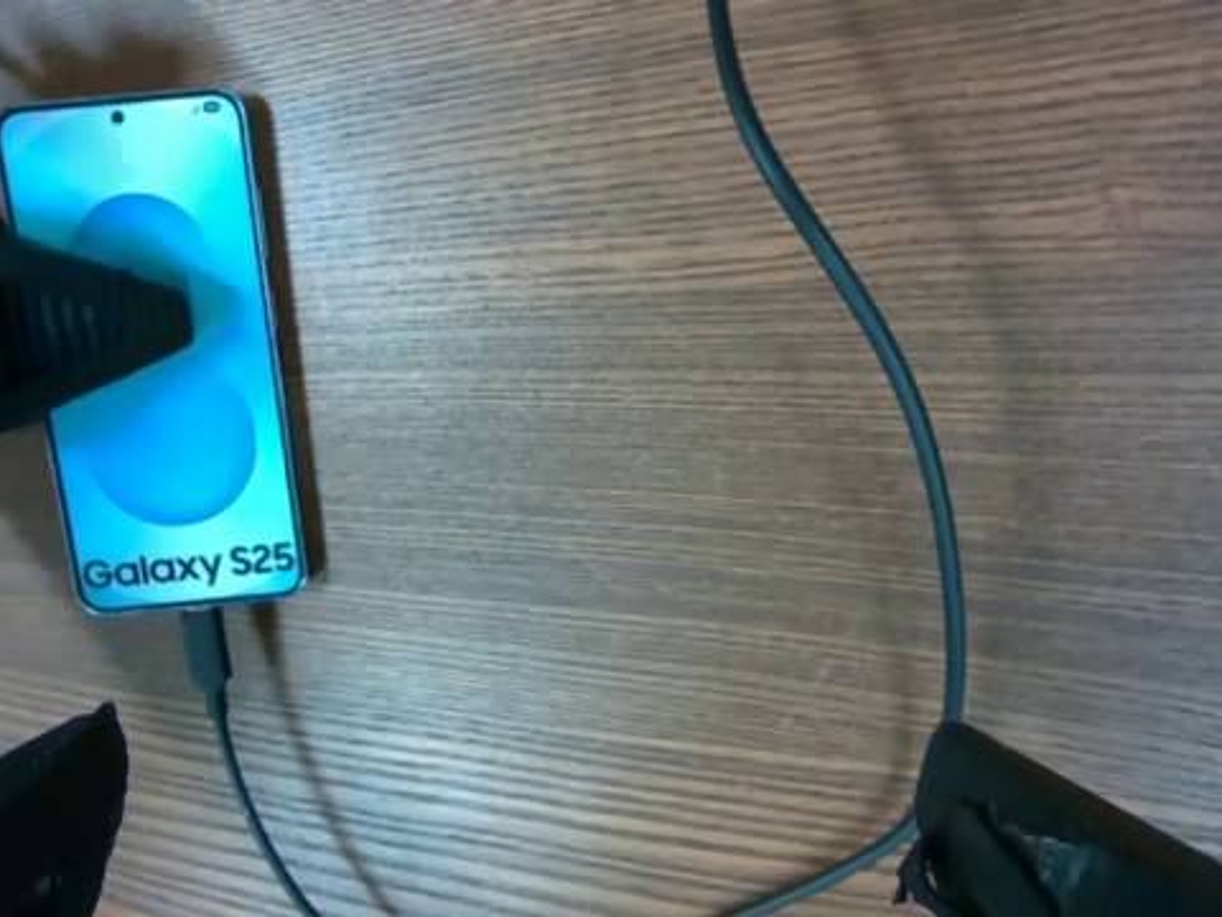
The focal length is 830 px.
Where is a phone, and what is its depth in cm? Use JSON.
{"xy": [126, 169], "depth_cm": 22.8}
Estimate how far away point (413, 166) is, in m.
0.22
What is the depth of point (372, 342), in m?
0.23
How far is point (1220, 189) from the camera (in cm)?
15.8
